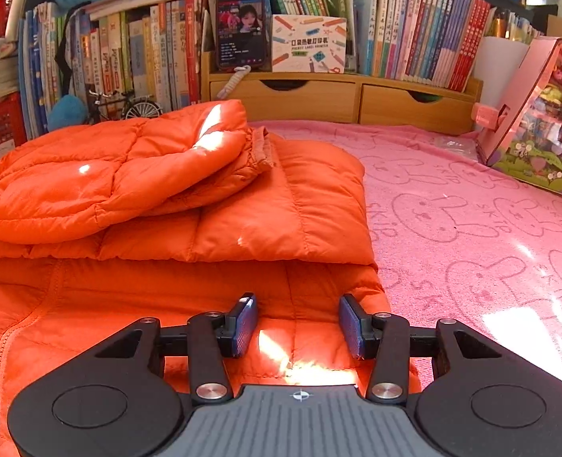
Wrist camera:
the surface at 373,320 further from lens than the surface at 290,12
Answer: No
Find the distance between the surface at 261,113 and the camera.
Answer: About 17.4 inches
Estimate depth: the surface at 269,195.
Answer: About 7.5 inches
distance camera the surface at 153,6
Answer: About 14.0 inches
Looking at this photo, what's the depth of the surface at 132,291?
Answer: About 6.2 inches
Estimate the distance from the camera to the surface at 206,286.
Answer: About 6.3 inches
